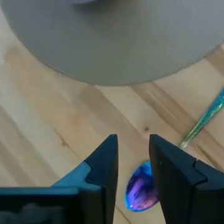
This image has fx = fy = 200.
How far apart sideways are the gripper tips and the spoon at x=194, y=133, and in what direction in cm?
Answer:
7.4 centimeters right.
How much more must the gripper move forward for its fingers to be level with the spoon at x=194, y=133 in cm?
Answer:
Around 10.6 centimeters.
